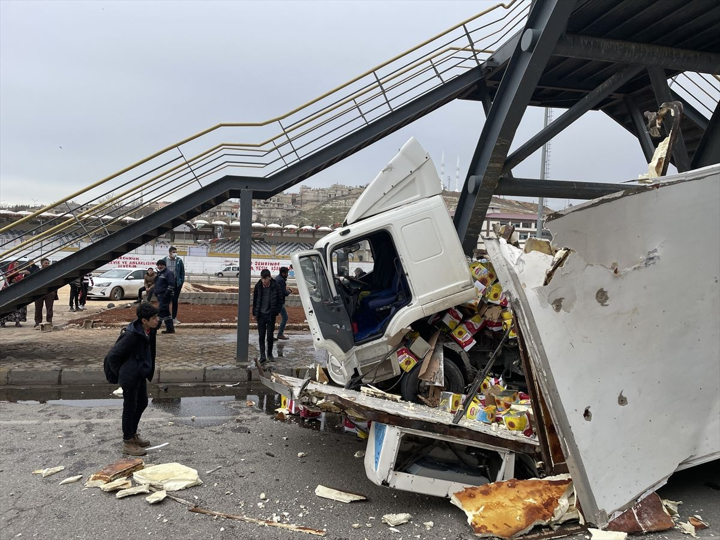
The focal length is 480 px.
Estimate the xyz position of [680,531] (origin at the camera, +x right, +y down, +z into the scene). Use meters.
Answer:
(2.25, 1.84, 3.40)

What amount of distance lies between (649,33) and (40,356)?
441 inches

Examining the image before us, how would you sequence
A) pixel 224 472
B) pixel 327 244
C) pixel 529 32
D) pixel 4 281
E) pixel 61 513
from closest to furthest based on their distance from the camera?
pixel 61 513 → pixel 224 472 → pixel 327 244 → pixel 529 32 → pixel 4 281

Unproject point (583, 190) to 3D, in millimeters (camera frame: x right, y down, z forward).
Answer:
(4205, -1496, 9094)

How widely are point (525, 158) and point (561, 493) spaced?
5460 mm

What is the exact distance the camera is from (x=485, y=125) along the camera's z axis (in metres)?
7.50

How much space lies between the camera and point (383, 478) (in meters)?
3.65

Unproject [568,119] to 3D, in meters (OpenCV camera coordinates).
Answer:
(3.37, -2.44, 7.80)

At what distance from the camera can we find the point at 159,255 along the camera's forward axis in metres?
27.5

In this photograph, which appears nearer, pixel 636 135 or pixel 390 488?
pixel 390 488

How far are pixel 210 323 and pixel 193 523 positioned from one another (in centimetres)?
980

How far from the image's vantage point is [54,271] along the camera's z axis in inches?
329

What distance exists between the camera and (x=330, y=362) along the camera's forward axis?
17.4 ft

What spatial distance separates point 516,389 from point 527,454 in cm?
151

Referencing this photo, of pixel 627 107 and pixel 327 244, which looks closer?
pixel 327 244

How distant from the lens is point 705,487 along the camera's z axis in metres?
4.16

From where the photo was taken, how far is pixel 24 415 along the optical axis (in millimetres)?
5844

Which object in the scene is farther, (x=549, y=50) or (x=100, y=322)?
(x=100, y=322)

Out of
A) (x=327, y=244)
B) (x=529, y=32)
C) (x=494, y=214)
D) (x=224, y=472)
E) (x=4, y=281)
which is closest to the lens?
(x=224, y=472)

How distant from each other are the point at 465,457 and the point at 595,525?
1.11 meters

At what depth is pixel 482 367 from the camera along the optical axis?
18.4 feet

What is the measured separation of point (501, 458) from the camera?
3865mm

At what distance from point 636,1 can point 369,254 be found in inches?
194
